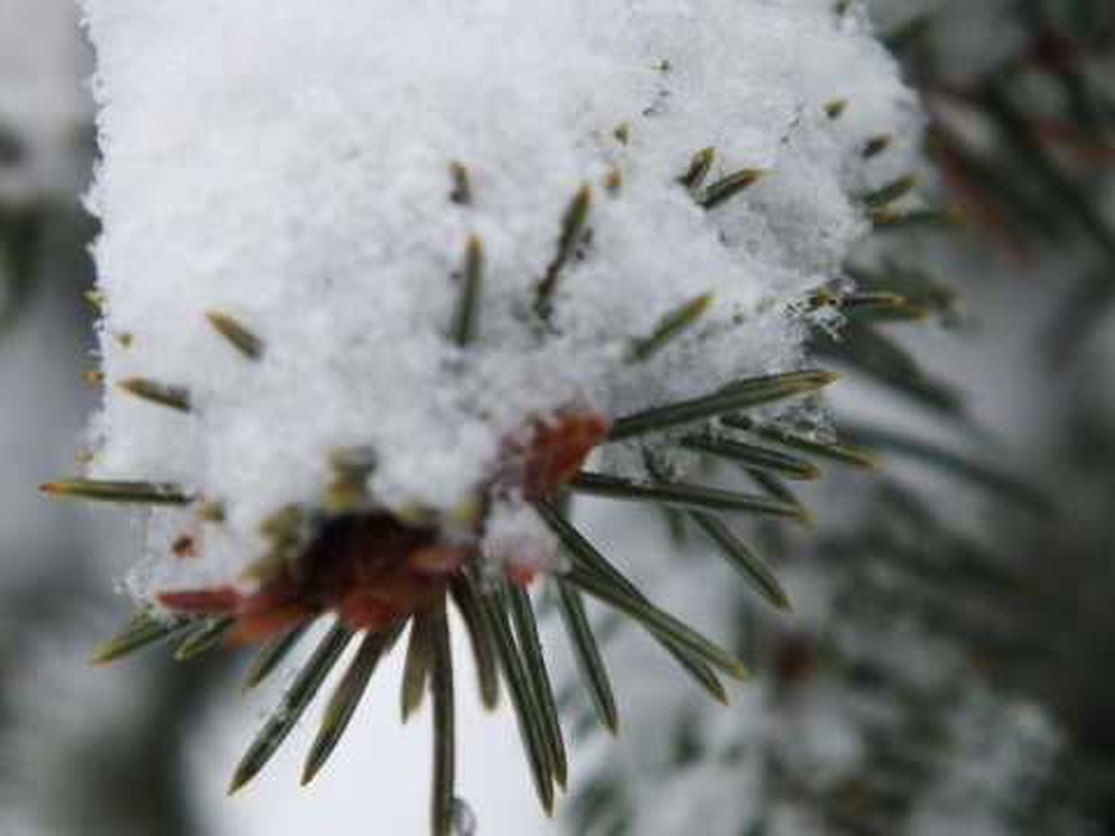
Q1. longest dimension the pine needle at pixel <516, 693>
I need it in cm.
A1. 1.8cm.

